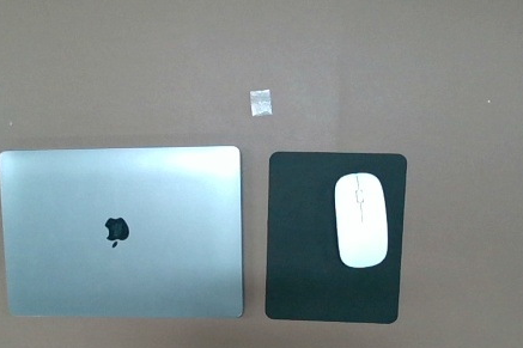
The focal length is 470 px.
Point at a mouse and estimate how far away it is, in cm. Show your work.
Pixel: (363, 220)
Edge pixels: (358, 172), (365, 267)
Size in pixels = sqrt((365 - 358)^2 + (267 - 172)^2) = 95 px
True size: about 11.2 cm
Distance = focal length * true size / size in pixels = 470 * 11.2 / 95 = 55.4 cm
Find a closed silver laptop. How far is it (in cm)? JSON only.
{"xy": [123, 233], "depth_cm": 57.5}
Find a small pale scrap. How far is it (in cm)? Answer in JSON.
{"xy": [261, 104], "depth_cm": 55.3}
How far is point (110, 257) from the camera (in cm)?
58.1
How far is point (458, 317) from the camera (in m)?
0.565
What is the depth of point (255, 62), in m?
0.548
